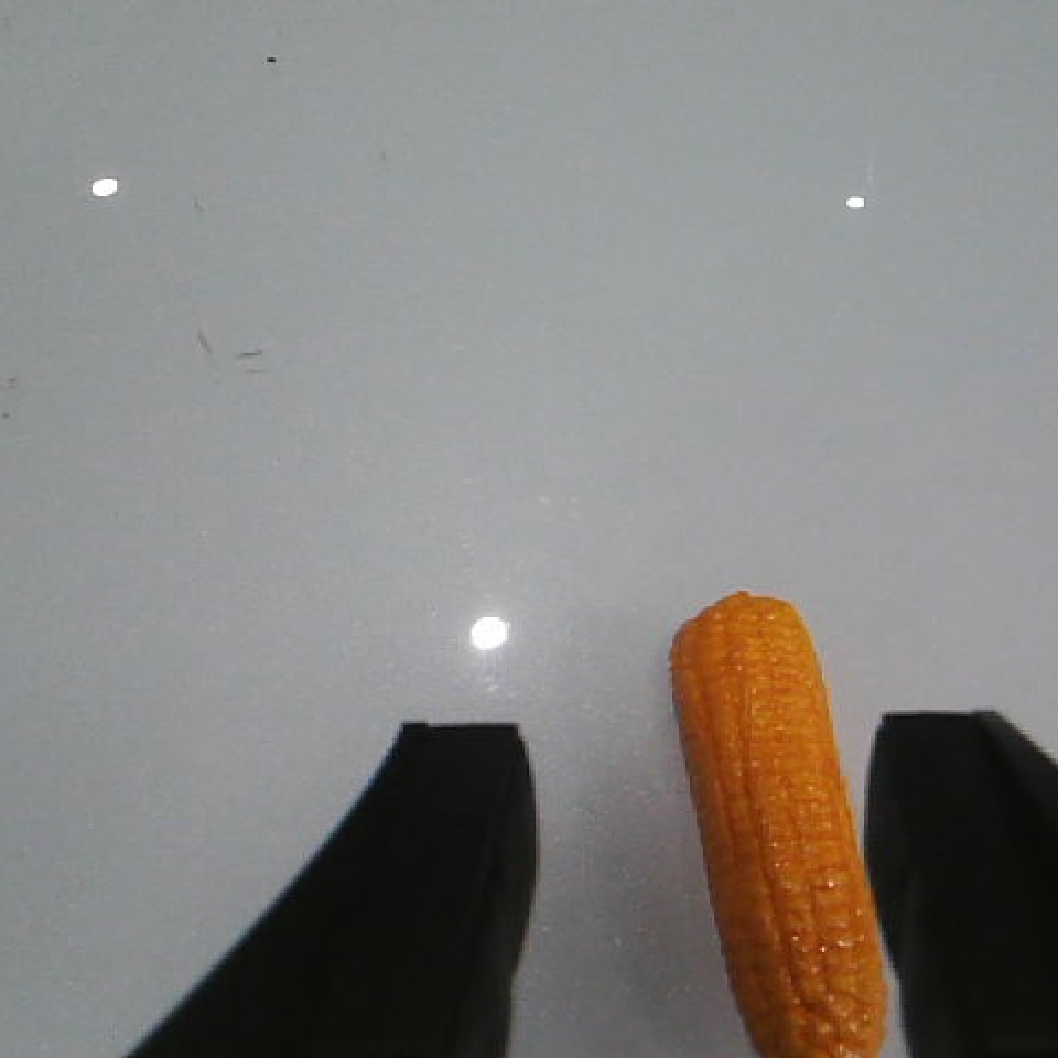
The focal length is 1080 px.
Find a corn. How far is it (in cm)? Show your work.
Position in the image: (790, 893)
Opposite edges: (704, 847), (850, 814)
Size in pixels = √((850 − 704)² + (847 − 814)²) = 150 px
Actual size ≈ 3.9 cm
Distance = focal length × actual size / size in pixels = 1080 × 3.9 / 150 = 28.1 cm
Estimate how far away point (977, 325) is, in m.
0.45
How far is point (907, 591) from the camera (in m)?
0.37
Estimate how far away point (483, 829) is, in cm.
9.2
